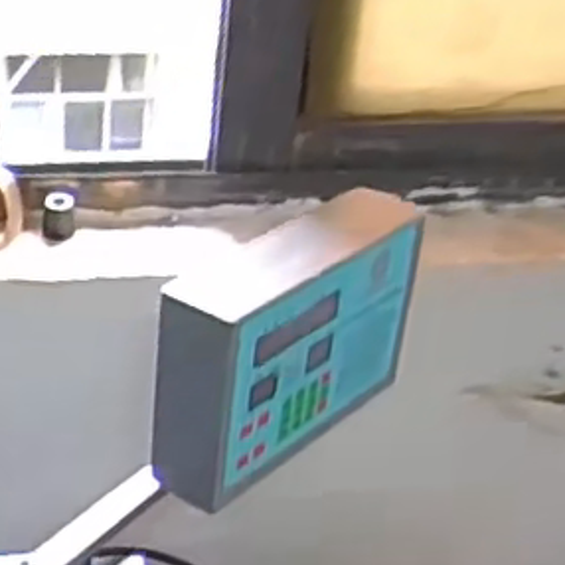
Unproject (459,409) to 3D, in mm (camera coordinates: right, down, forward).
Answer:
(148, 108, 1000)

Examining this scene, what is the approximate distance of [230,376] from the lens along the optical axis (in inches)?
27.85

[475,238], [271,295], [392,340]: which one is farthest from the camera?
[475,238]

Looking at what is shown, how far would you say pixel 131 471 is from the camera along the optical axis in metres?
0.81

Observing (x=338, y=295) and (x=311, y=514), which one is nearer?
(x=338, y=295)

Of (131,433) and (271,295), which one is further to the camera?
(131,433)

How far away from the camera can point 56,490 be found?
2.746 feet

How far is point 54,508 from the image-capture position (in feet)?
2.74

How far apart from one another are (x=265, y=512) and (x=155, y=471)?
0.27 meters

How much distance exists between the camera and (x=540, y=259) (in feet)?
3.04

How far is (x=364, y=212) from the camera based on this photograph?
823mm

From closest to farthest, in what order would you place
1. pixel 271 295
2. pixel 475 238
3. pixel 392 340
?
pixel 271 295, pixel 392 340, pixel 475 238

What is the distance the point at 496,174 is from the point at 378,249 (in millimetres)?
208

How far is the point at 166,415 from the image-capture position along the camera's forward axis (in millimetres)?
752

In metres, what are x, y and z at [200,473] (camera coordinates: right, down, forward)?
(-0.053, 0.123, 0.750)

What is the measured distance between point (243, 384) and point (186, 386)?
4.0 centimetres

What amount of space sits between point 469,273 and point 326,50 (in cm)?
20.3

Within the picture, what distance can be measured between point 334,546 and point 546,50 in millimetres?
442

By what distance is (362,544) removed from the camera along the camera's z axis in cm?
102.8

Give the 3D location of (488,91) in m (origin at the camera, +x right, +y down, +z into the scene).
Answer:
(0.158, -0.145, 0.956)

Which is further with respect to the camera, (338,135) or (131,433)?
(338,135)

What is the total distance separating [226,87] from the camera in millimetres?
895

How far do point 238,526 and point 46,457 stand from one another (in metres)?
0.25
